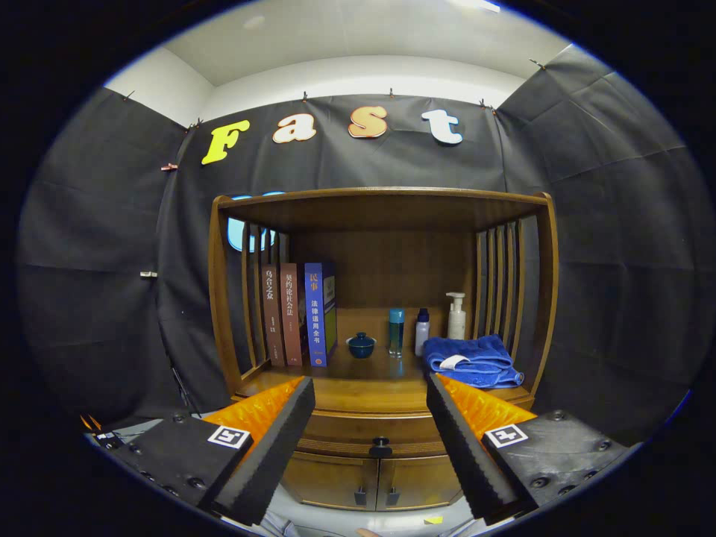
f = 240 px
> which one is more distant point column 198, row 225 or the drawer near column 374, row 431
point column 198, row 225
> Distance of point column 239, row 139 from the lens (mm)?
996 millimetres
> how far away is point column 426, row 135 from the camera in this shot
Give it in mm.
938 millimetres
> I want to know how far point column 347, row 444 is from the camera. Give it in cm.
30 centimetres
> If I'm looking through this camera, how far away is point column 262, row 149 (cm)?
99 centimetres
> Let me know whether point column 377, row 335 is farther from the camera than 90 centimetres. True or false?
false
